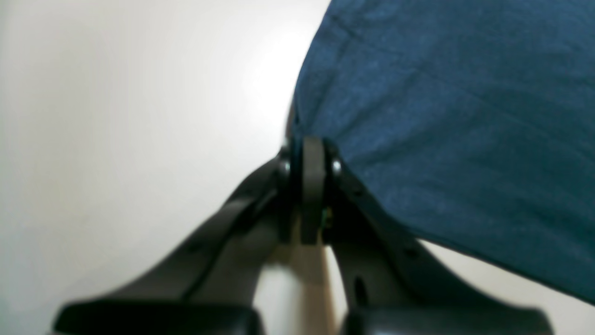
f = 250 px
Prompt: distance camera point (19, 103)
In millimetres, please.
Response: That's 114 millimetres.

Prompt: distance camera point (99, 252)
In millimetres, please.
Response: That's 107 millimetres.

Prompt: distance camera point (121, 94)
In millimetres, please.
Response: That's 119 millimetres.

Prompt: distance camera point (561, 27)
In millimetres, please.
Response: That's 156 millimetres.

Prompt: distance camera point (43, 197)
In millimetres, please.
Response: That's 108 millimetres.

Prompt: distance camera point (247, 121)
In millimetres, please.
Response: That's 123 millimetres.

